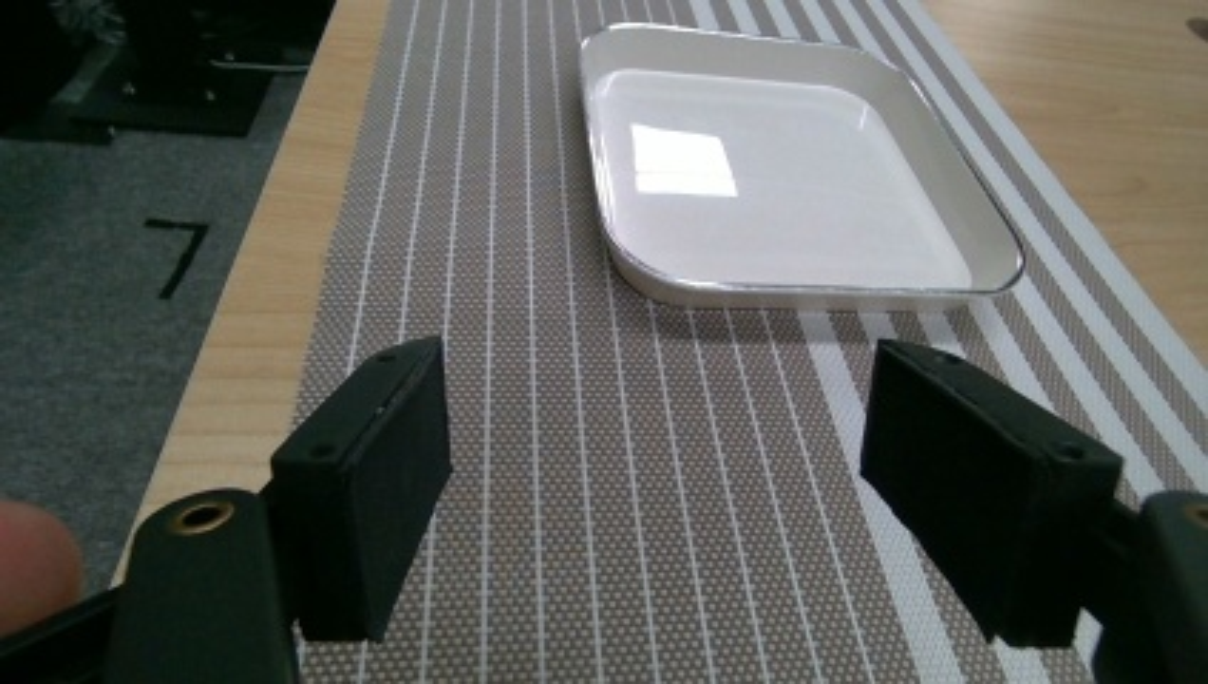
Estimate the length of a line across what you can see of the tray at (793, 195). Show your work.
True size ≈ 15.1 cm
Edge pixels: (594, 165), (976, 171)
Apparent size = √((976 - 594)² + (171 - 165)²) = 382 px
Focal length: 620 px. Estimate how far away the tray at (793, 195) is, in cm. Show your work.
Distance = focal length × true size / apparent size = 620 × 15.1 / 382 = 24.5 cm
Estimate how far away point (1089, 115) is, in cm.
31.8
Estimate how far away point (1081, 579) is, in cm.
6.6
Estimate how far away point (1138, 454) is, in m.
0.193
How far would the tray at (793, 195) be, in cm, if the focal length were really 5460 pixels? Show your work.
Distance = focal length × true size / apparent size = 5460 × 15.1 / 382 = 215.8 cm
